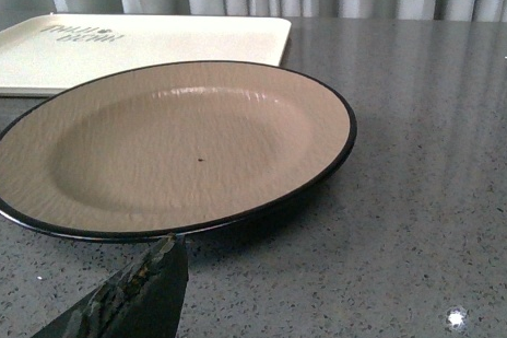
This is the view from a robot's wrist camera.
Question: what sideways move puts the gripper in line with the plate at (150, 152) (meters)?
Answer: 0.125m left.

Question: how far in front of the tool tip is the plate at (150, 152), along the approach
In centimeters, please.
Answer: 18.2cm.

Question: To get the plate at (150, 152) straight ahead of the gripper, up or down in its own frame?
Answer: Down.

